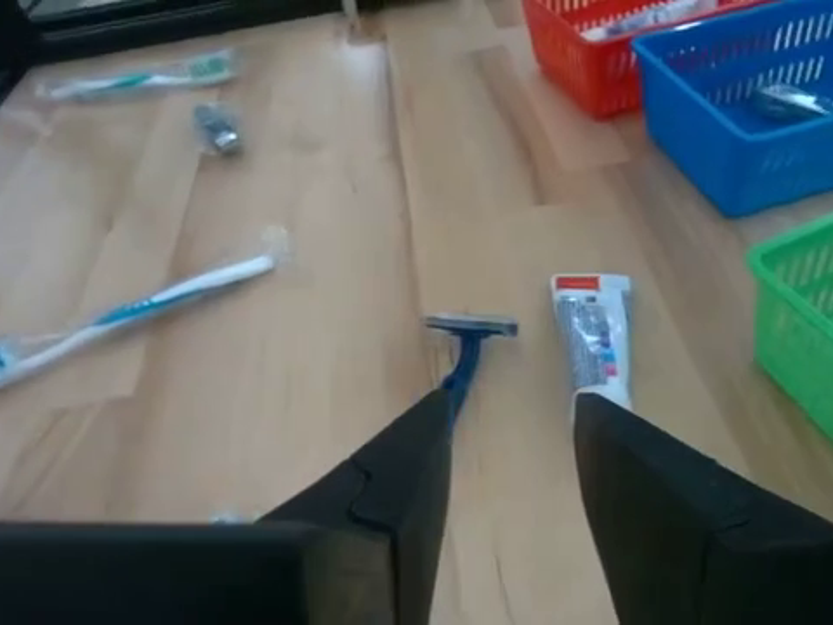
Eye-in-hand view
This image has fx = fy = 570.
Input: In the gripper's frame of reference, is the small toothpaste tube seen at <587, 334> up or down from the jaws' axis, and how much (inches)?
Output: In gripper coordinates, the vertical correction needed to align with the small toothpaste tube seen at <587, 334> is 1.3 inches down.
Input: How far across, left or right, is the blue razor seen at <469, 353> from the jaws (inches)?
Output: To line the gripper up with the blue razor seen at <469, 353>, it needs to move 0.5 inches left.
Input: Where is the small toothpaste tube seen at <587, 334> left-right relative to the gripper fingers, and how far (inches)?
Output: The left/right gap between the gripper fingers and the small toothpaste tube seen at <587, 334> measures 1.5 inches right.
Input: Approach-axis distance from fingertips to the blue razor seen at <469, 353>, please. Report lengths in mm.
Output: The blue razor seen at <469, 353> lies ahead of the gripper tips, along the gripper axis, by 132 millimetres.
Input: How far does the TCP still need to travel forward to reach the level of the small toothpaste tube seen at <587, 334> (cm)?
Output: Moving straight along its axis, the tool tip reaches the level of the small toothpaste tube seen at <587, 334> after 12.2 centimetres.
